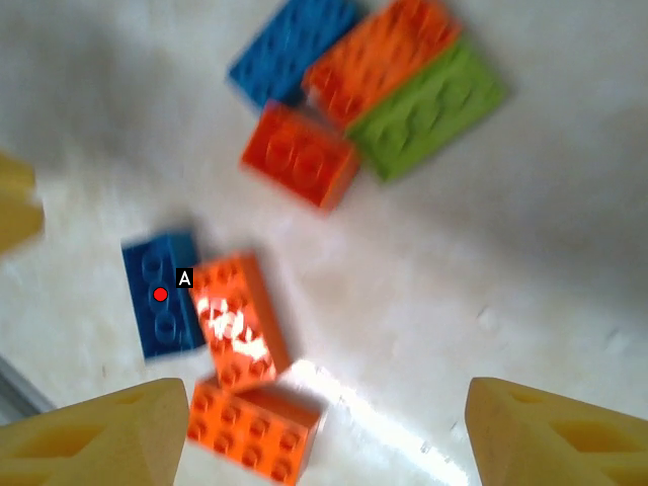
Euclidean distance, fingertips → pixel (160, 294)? roughly 14.4 cm
